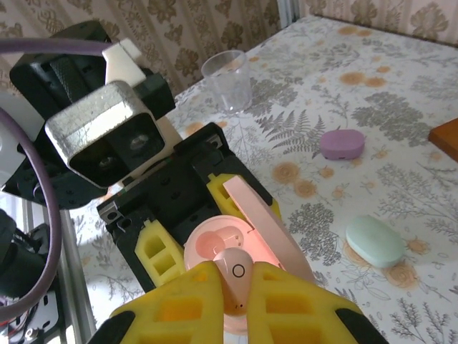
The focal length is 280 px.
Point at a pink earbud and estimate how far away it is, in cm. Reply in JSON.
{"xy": [234, 263], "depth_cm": 8.7}
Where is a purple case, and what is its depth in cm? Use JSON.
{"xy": [339, 145], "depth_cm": 38.4}
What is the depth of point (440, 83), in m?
0.436
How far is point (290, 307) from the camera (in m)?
0.072
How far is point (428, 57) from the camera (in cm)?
48.2
